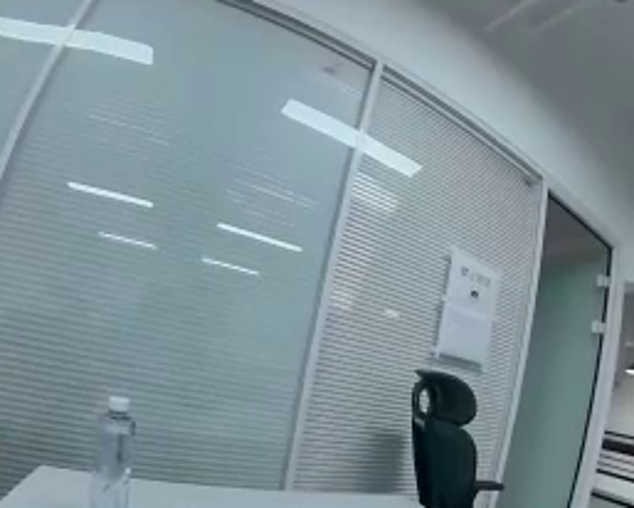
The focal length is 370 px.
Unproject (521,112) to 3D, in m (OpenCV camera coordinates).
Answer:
(1.112, -0.867, 1.990)

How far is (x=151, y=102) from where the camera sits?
124.0cm

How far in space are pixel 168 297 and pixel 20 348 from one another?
0.464 m

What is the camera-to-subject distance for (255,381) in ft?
3.771

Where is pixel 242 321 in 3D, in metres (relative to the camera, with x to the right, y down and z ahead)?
(-0.239, 0.209, 1.184)

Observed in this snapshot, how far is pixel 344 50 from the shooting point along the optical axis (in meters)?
1.575

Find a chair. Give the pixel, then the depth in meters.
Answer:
(445,450), 0.930 meters

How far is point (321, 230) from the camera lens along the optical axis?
4.450 ft

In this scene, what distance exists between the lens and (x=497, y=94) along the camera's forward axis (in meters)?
1.925

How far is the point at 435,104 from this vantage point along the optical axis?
1708 millimetres

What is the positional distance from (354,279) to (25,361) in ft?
3.562

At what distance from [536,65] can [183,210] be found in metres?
2.265

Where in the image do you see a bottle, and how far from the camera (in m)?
[109, 467], 0.489 m

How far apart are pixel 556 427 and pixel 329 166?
2.099 m

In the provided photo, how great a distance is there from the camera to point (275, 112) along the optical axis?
4.566 feet

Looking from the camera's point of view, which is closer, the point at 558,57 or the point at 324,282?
the point at 324,282

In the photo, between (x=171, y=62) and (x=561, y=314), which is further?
(x=561, y=314)

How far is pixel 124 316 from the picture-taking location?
106.1 centimetres

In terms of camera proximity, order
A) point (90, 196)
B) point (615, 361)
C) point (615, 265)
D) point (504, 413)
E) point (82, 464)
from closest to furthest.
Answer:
1. point (82, 464)
2. point (90, 196)
3. point (504, 413)
4. point (615, 361)
5. point (615, 265)
